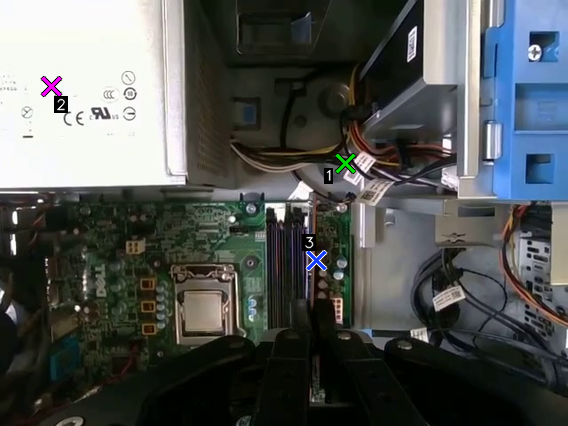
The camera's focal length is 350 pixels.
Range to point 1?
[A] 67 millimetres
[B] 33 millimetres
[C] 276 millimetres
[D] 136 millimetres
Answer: [C] 276 millimetres
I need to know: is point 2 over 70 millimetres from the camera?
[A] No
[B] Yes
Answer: [B] Yes
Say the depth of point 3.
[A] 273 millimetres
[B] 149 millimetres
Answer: [A] 273 millimetres
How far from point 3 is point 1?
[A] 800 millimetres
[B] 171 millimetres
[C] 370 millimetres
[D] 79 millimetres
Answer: [D] 79 millimetres
